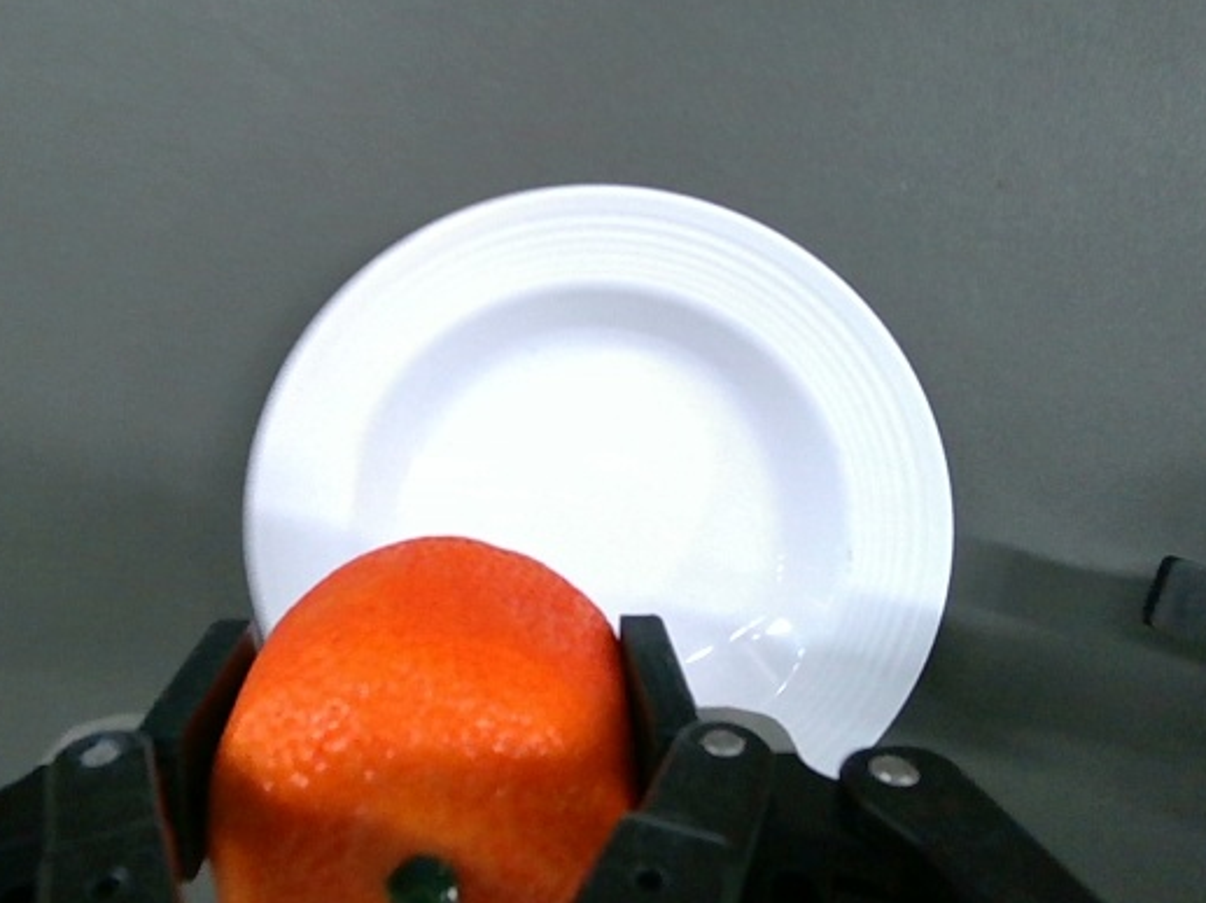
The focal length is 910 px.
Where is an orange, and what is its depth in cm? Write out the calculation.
Pixel: (430, 719)
Edges: (229, 721), (626, 721)
Size in pixels = 626 - 229 = 397 px
True size ~ 5.7 cm
Distance from the camera = focal length * true size / size in pixels = 910 * 5.7 / 397 = 13.1 cm
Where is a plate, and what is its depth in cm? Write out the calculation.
Pixel: (621, 386)
Edges: (285, 365), (950, 533)
Size in pixels = sqrt((950 - 285)**2 + (533 - 365)**2) = 686 px
True size ~ 21.2 cm
Distance from the camera = focal length * true size / size in pixels = 910 * 21.2 / 686 = 28.1 cm
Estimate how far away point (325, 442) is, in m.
0.289
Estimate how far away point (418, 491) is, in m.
0.305
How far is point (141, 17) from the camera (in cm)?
31.3
